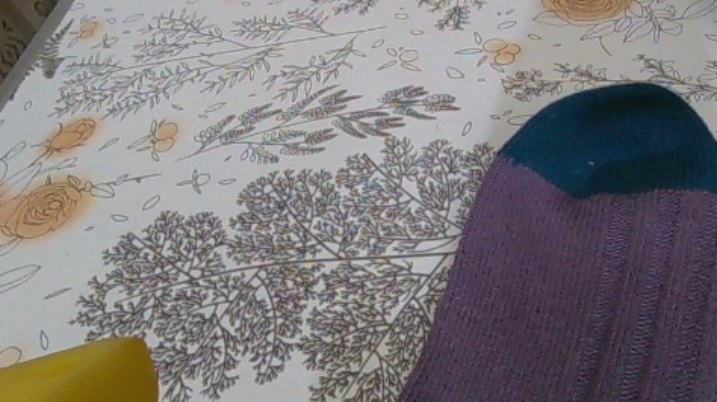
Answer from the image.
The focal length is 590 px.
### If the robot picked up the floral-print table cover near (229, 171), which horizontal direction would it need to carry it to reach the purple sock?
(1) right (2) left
1

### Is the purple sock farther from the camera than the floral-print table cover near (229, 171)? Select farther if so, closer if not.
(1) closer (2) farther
1

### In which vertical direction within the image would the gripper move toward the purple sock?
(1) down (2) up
1

